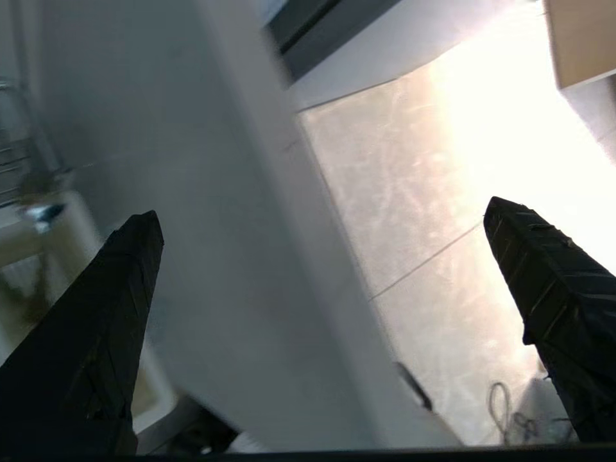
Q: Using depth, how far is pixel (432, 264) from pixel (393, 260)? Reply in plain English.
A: As the crow flies, pixel (432, 264) to pixel (393, 260) is 0.141 m.
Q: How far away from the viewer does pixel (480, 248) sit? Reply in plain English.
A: The distance from the camera to pixel (480, 248) is 1.304 m.
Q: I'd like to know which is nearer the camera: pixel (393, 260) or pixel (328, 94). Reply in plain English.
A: Between pixel (393, 260) and pixel (328, 94), the one closer to the camera is pixel (328, 94).
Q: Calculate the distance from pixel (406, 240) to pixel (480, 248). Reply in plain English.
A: Pixel (480, 248) lies at a distance from pixel (406, 240) of about 0.277 m.
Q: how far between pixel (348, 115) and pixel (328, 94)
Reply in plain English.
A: Measured in 3D, the distance from pixel (348, 115) to pixel (328, 94) is 0.179 m.
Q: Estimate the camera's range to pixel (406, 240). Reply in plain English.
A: Measured from the camera, pixel (406, 240) is 1.195 m away.
